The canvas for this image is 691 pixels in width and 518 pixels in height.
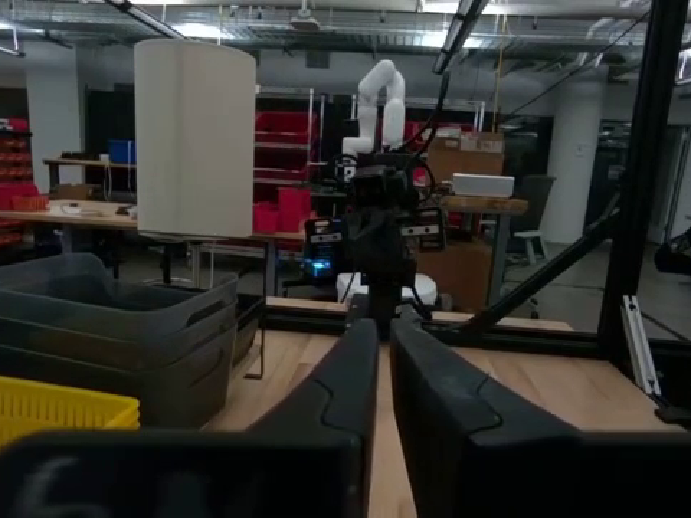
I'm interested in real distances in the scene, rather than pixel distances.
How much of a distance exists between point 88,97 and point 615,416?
5376mm

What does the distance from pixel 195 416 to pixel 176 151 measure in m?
0.333

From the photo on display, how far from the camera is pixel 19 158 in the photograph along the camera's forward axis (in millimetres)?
3790

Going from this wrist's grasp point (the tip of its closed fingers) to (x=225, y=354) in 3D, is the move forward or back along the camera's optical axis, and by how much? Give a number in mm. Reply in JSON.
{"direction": "forward", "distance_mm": 399}

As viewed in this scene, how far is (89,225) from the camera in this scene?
2.446m

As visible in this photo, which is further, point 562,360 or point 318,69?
point 318,69

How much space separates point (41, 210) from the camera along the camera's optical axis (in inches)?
107.49

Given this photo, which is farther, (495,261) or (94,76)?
(94,76)

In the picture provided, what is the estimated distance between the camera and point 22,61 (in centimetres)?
470.8

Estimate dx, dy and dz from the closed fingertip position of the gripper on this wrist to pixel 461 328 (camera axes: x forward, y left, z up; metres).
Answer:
(0.672, -0.184, -0.097)

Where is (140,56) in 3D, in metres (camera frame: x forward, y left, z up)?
(0.591, 0.260, 0.256)

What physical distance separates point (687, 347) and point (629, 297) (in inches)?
5.57

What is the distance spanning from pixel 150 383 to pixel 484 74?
16.197ft

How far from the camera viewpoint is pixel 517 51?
4.485 metres

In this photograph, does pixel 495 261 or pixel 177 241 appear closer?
pixel 177 241

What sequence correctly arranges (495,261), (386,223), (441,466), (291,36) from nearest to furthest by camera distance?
(441,466)
(386,223)
(495,261)
(291,36)

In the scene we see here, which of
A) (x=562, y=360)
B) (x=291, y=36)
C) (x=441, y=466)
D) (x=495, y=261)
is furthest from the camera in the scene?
(x=291, y=36)

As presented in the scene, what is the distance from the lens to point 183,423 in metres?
0.445

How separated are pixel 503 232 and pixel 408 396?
2.618 meters

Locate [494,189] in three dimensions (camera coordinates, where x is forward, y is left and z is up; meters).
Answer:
(2.215, -0.709, 0.332)

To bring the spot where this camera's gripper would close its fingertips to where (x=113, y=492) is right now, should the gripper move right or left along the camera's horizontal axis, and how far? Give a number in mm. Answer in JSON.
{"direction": "left", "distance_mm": 28}

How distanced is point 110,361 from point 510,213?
210.7 centimetres

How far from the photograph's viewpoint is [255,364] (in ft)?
2.148

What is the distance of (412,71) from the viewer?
4622mm

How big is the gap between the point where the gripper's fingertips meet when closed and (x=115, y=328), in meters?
0.346

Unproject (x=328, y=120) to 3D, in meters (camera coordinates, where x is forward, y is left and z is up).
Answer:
(4.013, 0.142, 1.191)

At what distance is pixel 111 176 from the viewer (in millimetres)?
3552
